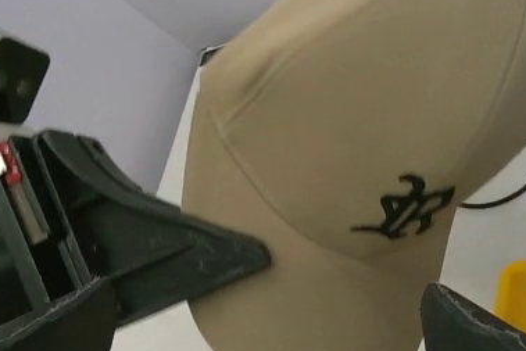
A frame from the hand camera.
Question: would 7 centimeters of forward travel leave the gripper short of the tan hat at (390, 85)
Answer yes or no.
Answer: yes

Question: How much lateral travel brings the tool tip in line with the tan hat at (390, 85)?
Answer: Looks like 1.7 inches to the right.

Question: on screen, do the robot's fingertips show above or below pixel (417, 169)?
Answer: In the image, the robot's fingertips are below pixel (417, 169).

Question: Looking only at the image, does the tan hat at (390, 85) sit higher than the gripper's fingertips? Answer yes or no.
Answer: Yes.

